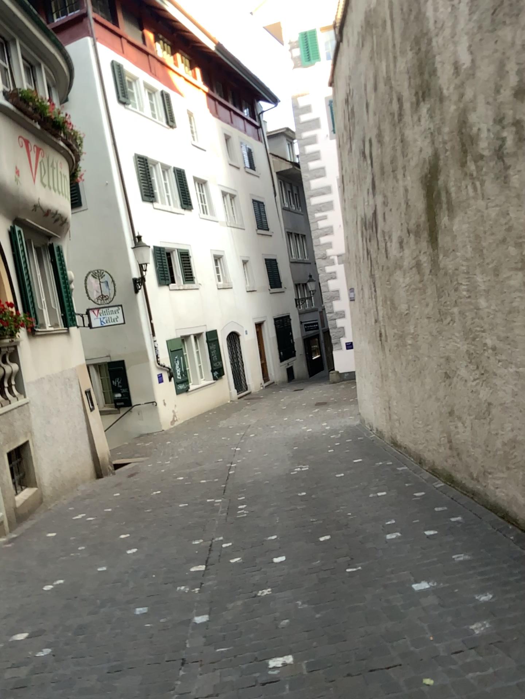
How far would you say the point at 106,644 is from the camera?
327cm

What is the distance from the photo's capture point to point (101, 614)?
12.2ft

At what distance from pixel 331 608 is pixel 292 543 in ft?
4.46

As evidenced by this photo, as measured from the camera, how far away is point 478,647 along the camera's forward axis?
8.37ft

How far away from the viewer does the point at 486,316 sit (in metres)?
4.10

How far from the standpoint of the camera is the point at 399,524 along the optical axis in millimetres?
4535

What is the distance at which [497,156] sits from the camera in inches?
137

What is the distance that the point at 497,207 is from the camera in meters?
3.58

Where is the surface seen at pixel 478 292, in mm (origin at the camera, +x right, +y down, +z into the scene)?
(1549, -355, 4133)

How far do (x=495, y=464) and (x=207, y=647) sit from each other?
95.5 inches

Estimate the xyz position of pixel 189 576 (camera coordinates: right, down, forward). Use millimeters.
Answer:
(-531, 1717, 4242)

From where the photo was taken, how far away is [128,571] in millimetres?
4586

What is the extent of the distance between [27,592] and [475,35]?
496 cm

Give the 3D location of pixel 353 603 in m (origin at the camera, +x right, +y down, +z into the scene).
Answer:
(0.51, 1.46, 3.23)

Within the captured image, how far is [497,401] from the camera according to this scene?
4086mm
